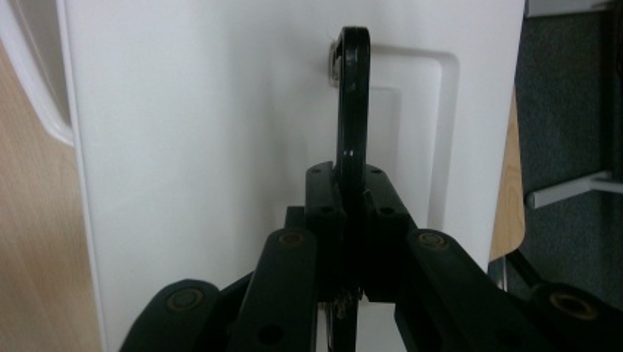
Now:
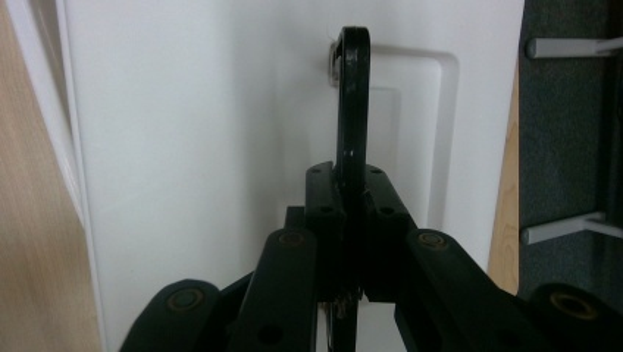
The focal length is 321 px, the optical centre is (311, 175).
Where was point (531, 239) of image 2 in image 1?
[537, 203]
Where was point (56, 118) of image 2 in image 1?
[26, 66]
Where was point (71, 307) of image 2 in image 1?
[64, 264]
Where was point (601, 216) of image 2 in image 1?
[607, 175]
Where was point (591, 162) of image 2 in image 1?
[593, 120]
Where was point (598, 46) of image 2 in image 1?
out of view
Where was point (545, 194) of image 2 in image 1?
[549, 156]
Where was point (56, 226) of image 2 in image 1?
[39, 181]
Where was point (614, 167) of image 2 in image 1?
[618, 125]
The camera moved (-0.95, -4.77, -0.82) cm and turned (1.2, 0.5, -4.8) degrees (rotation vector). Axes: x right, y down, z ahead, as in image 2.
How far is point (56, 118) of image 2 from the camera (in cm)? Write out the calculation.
Same point in image 1: (26, 66)
Lens distortion: small
With the camera's turn undone = (26, 66) rotated by (-1.2, -0.5, 4.8) degrees = (33, 49)
Disparity in y = 49 - 118 = -69 px
Pixels from centre = 49 - 175 = -126 px
Depth = (focal length × move down - pixels from centre × move ahead) / disparity = (321 × (-4.77) - (-126) × (-0.82)) / (-69) = (-1531.17 - 103.32) / (-69) = -1634.49 / (-69) = 23.7 cm
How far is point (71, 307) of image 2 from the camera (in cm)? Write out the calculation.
Same point in image 1: (64, 264)
Lens distortion: small
With the camera's turn undone = (64, 264) rotated by (-1.2, -0.5, 4.8) degrees = (51, 250)
Disparity in y = 250 - 307 = -57 px
Pixels from centre = 250 - 175 = 75 px
Depth = (focal length × move down - pixels from centre × move ahead) / disparity = (321 × (-4.77) - 75 × (-0.82)) / (-57) = (-1531.17 - (-61.5)) / (-57) = -1469.67 / (-57) = 25.8 cm
